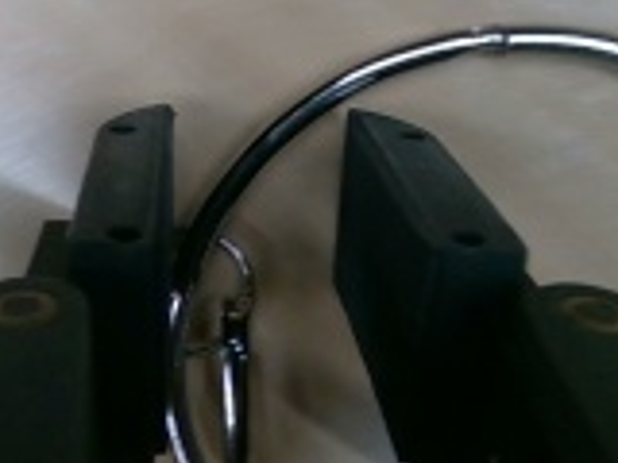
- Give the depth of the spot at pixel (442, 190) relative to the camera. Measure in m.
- Its depth is about 0.082m.
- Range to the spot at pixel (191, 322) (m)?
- 0.114m from the camera.
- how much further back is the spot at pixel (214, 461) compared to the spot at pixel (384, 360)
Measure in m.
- Around 0.035m deeper.
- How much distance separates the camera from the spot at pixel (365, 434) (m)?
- 0.122m or so.
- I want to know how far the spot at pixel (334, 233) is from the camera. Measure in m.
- It's 0.113m away.
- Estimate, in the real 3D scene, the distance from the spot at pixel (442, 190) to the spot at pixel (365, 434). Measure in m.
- Roughly 0.052m in a straight line.
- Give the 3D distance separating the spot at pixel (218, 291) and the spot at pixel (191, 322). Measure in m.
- roughly 0.006m
